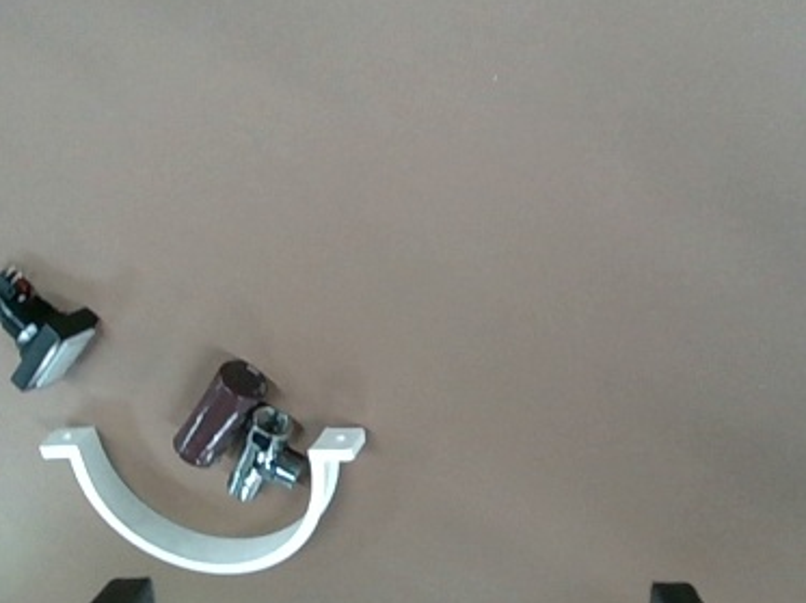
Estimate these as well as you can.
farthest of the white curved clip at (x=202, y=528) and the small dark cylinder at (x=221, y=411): The white curved clip.
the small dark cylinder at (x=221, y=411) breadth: 3 centimetres.
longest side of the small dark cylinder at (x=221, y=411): 7 centimetres.
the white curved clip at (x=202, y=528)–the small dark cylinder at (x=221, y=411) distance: 11 centimetres.
